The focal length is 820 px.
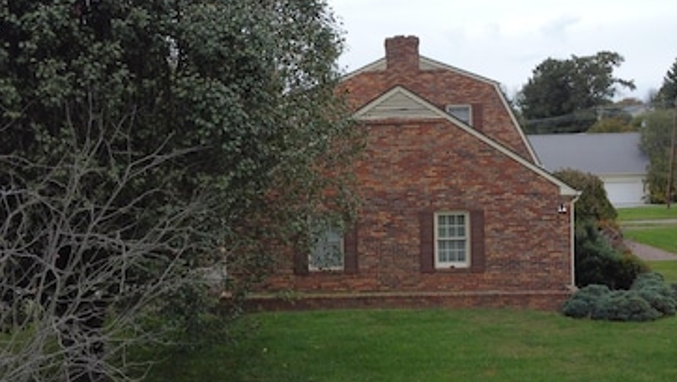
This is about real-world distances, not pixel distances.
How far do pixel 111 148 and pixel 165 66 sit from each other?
99 centimetres

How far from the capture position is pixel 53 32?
23.3ft

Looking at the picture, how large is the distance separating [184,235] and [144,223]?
2.81ft

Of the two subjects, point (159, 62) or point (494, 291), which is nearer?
point (159, 62)

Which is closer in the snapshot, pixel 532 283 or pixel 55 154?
pixel 55 154

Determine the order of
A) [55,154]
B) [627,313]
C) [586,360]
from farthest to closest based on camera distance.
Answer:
[627,313] → [586,360] → [55,154]

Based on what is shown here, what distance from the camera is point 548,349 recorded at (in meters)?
12.9

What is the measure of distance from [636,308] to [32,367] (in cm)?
1203

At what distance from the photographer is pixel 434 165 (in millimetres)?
16546

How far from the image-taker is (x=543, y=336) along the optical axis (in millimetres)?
13794

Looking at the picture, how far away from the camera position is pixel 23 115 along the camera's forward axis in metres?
7.10

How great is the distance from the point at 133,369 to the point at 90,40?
566 centimetres

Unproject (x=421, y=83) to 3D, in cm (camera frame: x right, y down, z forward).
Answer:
(228, -295, 2256)

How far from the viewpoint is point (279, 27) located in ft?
28.5

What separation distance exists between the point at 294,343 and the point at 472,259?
4.78 m

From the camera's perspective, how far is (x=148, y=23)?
7.49 meters

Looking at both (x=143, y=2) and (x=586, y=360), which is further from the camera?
(x=586, y=360)

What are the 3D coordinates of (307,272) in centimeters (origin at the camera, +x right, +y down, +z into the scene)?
(-62, 165, 1669)

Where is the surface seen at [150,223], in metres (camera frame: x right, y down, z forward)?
(-1.78, 0.31, 7.82)

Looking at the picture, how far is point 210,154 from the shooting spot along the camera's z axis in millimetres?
7933

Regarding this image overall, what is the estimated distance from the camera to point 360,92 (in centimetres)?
2201

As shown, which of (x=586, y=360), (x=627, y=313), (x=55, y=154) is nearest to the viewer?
(x=55, y=154)

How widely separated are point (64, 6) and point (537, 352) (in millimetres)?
8772
